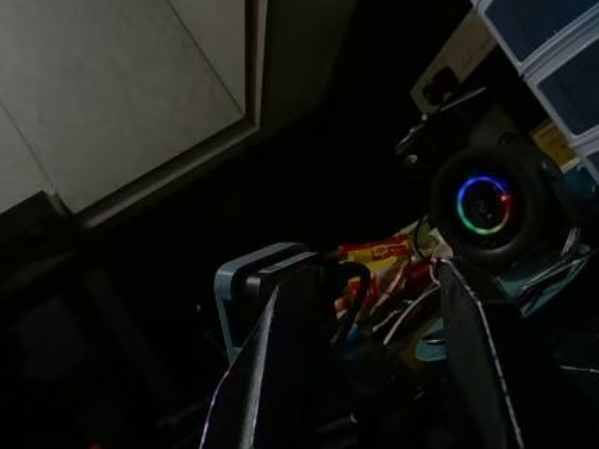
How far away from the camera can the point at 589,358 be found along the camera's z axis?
389 mm

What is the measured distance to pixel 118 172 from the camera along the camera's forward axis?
1.314 meters

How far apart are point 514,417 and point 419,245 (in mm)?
1037

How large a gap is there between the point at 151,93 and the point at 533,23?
3.258 feet

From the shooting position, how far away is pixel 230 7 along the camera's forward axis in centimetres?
103.7

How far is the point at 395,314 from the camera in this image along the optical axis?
0.859 m

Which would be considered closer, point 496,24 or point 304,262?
point 304,262

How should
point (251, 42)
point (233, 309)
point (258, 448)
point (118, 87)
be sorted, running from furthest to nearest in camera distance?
point (118, 87)
point (251, 42)
point (233, 309)
point (258, 448)

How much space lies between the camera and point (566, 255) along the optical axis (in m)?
0.593

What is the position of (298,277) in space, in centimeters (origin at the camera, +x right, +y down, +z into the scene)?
(0.0, 0.9, 10.0)

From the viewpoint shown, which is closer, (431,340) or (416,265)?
(431,340)

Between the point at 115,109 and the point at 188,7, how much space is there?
0.292 m

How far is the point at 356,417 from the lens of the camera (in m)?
0.234

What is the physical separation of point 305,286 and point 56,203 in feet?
4.054

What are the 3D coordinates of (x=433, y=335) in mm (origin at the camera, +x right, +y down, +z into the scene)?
(152, 125, 633)

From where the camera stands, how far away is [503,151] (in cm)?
63.7

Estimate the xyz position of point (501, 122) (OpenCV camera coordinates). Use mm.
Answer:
(301, -153, 805)

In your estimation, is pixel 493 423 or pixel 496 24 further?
pixel 496 24

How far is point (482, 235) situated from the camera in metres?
0.655

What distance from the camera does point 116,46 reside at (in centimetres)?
134.6

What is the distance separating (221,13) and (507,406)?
44.94 inches

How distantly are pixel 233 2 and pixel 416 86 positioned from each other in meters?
0.425

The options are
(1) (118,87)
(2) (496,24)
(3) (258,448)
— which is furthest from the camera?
(1) (118,87)
